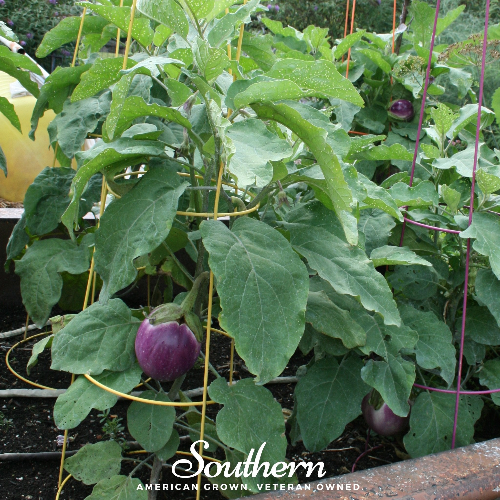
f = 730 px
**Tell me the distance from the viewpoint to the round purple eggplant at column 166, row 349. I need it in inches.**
I'd estimate 40.5 inches.

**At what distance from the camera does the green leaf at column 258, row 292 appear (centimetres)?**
Approximately 100.0 centimetres.

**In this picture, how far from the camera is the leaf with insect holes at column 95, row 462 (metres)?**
The leaf with insect holes at column 95, row 462 sits about 1.115 metres away.

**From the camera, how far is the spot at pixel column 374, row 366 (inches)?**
Roughly 46.7 inches.

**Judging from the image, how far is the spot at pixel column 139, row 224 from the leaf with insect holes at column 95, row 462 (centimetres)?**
Roughly 37.8 centimetres in a straight line.

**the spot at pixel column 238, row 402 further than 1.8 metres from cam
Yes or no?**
no

